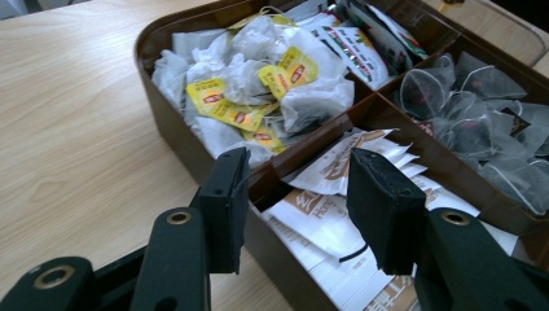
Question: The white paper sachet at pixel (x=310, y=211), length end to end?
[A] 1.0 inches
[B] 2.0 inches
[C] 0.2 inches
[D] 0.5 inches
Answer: [B]

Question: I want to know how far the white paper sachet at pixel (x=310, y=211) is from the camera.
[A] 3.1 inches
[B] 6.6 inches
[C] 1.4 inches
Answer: [B]

